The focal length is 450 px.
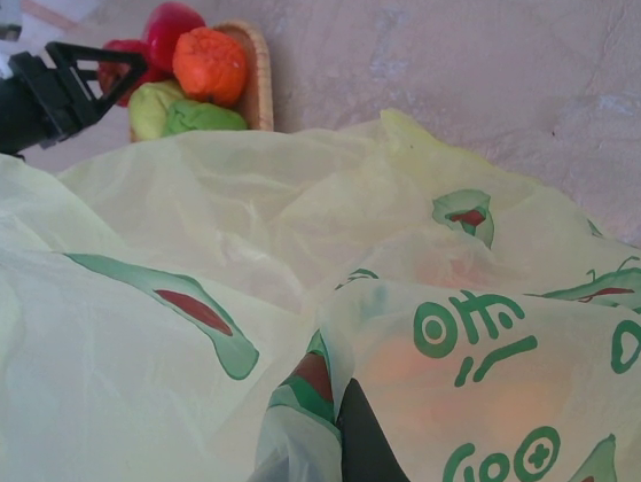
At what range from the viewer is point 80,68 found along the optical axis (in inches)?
15.64

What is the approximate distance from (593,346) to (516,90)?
0.213 metres

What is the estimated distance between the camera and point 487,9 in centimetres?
29.9

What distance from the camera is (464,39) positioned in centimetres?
30.6

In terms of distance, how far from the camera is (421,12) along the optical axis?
0.327 metres

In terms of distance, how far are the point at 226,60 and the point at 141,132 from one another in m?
0.104

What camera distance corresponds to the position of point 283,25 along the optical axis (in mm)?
406

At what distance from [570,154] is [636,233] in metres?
0.058

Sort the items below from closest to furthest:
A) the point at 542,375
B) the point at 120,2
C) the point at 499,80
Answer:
the point at 542,375 → the point at 499,80 → the point at 120,2

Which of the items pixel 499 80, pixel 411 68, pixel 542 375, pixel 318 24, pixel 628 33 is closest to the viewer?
pixel 542 375

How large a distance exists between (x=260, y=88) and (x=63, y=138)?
169 mm

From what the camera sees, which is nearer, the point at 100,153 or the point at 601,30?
the point at 601,30

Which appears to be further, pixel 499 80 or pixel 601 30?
pixel 499 80

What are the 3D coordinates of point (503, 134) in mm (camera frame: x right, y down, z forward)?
(117, -68, 286)

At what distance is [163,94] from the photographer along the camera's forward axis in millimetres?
400

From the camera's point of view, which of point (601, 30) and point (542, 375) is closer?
point (542, 375)

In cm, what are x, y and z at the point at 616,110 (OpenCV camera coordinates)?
(16.7, -7.3, 25.1)

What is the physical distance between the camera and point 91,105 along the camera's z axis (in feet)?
1.236

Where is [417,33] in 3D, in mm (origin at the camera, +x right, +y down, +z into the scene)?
(71, -150, 328)

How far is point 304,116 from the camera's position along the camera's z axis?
1.258 feet

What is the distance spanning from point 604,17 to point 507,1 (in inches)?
2.39

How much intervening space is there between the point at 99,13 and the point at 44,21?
0.095 metres

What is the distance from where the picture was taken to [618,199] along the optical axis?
0.809 ft
